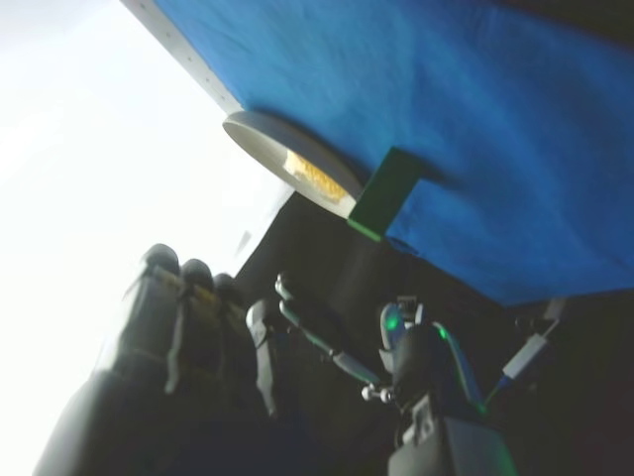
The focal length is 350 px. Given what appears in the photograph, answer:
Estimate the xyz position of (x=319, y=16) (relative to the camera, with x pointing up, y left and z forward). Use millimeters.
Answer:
(94, 2, 123)

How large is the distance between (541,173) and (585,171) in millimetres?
18

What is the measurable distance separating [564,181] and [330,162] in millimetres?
165

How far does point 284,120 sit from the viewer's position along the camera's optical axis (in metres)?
0.26

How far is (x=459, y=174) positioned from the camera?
0.589 feet

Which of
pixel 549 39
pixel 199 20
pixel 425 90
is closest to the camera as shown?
pixel 549 39

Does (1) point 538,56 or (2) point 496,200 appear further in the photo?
(2) point 496,200

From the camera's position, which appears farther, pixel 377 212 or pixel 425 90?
pixel 377 212

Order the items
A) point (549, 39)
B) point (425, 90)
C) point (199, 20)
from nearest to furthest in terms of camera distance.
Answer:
point (549, 39), point (425, 90), point (199, 20)

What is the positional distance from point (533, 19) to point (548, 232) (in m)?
0.13

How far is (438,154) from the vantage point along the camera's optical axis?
0.566 ft

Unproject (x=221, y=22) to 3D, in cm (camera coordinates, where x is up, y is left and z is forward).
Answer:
(12.6, 5.3, 16.9)

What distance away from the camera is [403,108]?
0.495ft

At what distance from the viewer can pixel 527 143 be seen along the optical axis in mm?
124

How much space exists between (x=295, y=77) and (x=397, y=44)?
0.276 ft

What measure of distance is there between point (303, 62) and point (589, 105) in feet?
0.40

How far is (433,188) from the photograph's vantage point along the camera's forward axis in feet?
0.72

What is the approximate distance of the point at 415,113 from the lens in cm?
14.9

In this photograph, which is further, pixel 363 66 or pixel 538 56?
pixel 363 66

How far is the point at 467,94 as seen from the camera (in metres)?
0.12

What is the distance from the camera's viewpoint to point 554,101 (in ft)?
0.33

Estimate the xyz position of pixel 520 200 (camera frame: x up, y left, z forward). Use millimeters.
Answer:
(34, -97, 166)

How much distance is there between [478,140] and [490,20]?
0.191 feet
